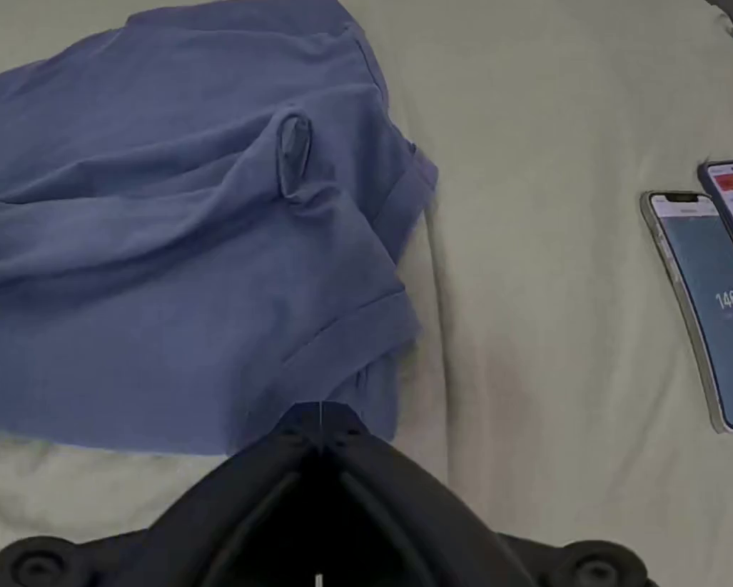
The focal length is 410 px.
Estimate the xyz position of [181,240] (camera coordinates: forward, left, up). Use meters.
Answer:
(0.168, 0.083, 0.022)

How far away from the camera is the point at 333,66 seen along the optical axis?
0.235m

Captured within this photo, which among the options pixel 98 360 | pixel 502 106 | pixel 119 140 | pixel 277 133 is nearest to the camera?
pixel 98 360

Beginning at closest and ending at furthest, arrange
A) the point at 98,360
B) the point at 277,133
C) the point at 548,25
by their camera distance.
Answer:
the point at 98,360
the point at 277,133
the point at 548,25

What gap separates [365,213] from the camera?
18.2 cm

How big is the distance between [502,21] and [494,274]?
25.2cm

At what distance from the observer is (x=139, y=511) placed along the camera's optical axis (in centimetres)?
12.9

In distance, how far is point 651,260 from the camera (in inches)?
7.44

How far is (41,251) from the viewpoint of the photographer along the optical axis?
0.516 ft

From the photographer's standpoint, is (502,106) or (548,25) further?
(548,25)

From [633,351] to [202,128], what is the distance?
0.844 ft

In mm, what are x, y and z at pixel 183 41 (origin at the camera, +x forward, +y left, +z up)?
(237, 133, 183)

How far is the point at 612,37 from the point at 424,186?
0.932ft

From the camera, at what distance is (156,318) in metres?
0.158

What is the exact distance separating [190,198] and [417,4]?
10.85 inches

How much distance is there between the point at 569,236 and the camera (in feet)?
0.633

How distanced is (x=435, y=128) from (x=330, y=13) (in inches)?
5.81

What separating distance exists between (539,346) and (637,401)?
5.7 cm

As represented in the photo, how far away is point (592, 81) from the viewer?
0.824 ft

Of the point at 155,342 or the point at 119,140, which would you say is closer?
the point at 155,342

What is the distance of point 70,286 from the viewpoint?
0.159 meters

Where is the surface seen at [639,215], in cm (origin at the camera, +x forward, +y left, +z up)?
(20.0, -16.0, 3.9)

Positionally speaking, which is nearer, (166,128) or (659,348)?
(659,348)
